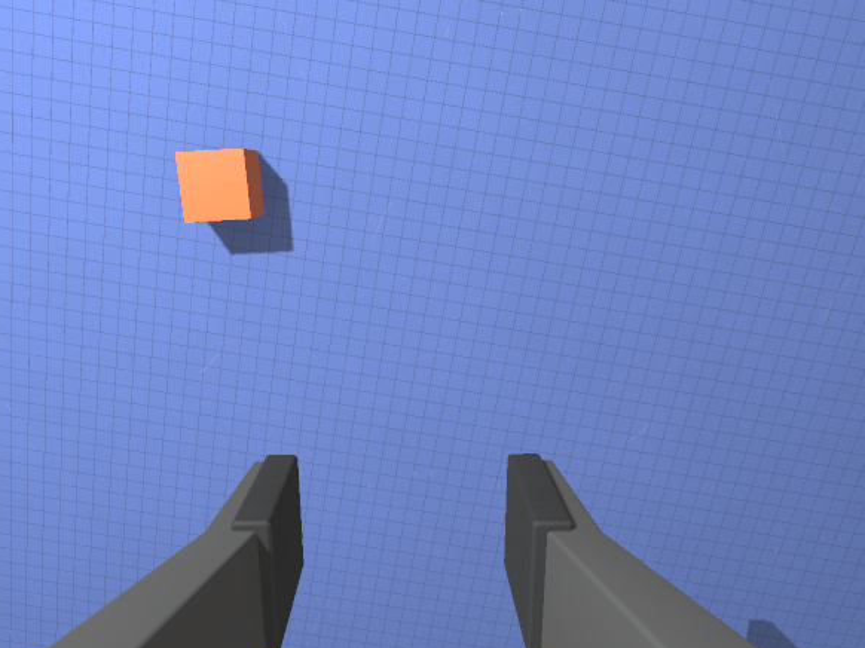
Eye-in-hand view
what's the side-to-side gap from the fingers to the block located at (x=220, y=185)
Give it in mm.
left: 76 millimetres
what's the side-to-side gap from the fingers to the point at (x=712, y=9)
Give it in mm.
right: 127 millimetres
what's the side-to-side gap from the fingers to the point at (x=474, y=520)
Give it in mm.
right: 37 millimetres
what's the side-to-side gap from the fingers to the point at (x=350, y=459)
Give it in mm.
left: 28 millimetres
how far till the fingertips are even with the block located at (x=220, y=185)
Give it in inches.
around 6 inches
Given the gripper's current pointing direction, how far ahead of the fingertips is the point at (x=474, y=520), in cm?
around 19 centimetres
